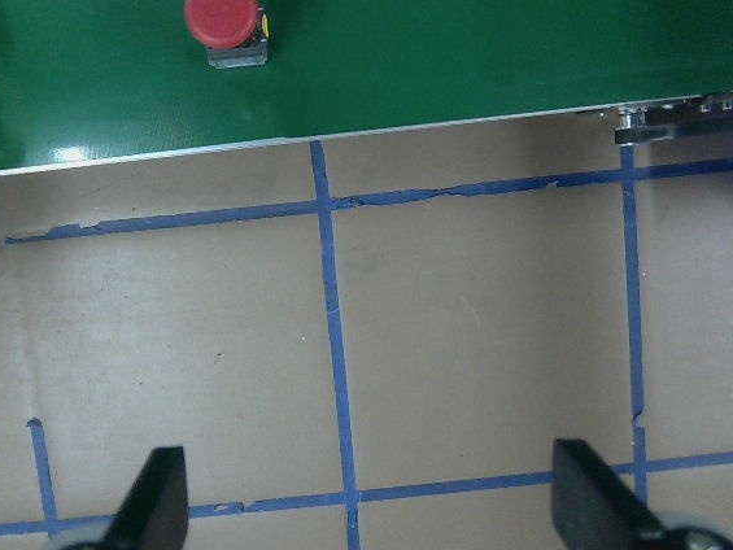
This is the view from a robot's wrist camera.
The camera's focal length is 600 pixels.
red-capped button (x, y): (222, 9)
